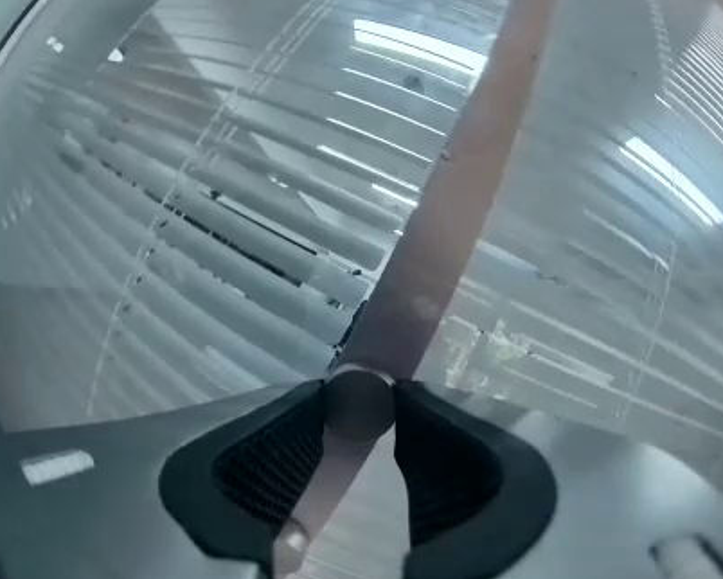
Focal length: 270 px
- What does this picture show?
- Two black gripper fingers are in front of a long brownish bar, with pale slats like window blinds filling much of the view behind it.
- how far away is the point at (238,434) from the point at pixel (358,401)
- ~5.4 cm
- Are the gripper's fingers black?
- Yes, they are black.
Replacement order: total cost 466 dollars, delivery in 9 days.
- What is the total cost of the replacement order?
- 466 dollars
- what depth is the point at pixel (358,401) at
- Depth: 10.8 cm.
